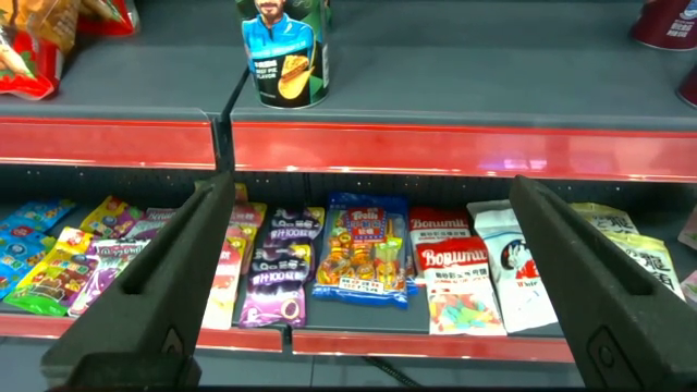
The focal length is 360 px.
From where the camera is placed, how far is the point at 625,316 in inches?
2.88

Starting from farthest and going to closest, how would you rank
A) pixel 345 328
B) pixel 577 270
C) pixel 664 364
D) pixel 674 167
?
1. pixel 345 328
2. pixel 674 167
3. pixel 577 270
4. pixel 664 364

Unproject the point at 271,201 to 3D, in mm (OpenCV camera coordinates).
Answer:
(-162, 0, 765)

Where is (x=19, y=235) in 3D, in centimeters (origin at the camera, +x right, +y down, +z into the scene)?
(-68.8, 7.0, 74.6)

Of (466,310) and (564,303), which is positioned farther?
(466,310)

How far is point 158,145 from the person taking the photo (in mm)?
300

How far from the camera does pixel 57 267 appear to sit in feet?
2.219

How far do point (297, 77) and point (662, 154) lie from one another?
0.956ft

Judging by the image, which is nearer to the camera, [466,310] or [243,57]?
[243,57]

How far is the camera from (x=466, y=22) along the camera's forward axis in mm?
432

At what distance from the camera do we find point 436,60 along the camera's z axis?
0.357 meters

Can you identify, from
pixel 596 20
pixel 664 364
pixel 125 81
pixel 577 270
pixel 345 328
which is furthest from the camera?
pixel 345 328

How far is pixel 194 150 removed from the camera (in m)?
0.299

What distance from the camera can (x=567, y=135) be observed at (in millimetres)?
276

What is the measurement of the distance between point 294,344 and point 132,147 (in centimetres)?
40.8

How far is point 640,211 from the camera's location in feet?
2.403

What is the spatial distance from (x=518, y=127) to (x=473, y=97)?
1.91 inches

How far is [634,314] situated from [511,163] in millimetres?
231

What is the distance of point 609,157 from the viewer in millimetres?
280

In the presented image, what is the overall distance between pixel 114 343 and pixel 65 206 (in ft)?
3.024

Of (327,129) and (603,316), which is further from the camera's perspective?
(327,129)

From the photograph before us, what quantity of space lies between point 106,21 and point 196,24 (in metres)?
0.097

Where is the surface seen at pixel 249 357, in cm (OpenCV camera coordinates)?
(-24.7, 39.6, 90.6)
